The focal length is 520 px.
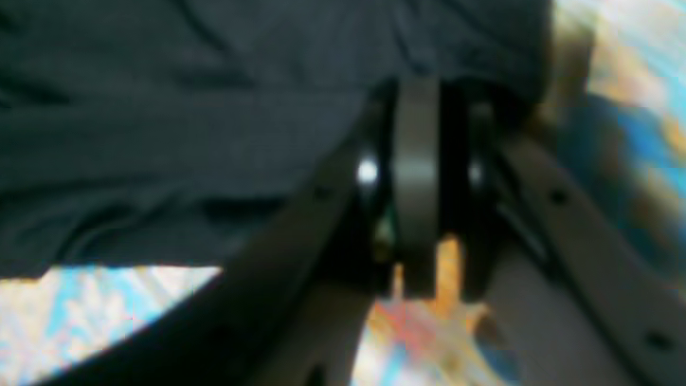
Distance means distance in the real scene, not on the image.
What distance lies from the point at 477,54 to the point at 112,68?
0.14 metres

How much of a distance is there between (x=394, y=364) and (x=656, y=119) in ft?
0.34

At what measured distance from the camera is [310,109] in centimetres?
15.7

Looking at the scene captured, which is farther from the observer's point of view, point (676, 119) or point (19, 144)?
point (19, 144)

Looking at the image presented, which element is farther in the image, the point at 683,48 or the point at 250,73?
the point at 250,73

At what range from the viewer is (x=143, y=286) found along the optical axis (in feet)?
0.73

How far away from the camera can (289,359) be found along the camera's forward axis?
0.07 meters

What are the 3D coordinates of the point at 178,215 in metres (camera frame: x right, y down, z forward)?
(-0.056, 0.007, 0.196)

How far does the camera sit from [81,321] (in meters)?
0.26

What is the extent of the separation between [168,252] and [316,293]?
0.14m

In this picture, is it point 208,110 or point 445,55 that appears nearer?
point 445,55

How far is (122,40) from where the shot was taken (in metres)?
0.20

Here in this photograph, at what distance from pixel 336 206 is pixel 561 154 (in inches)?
2.59

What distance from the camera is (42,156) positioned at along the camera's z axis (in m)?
0.23

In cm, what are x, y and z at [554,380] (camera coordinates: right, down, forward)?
(3.1, 2.7, 7.4)

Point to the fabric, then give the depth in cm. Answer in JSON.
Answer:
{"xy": [116, 40], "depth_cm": 20.4}

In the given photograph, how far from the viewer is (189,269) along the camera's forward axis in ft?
0.66

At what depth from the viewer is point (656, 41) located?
0.333ft
